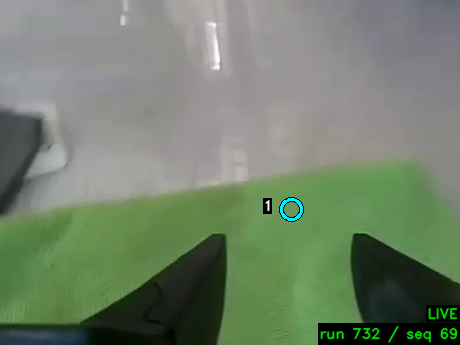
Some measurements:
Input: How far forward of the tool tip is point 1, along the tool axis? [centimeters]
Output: 10.8 centimeters.
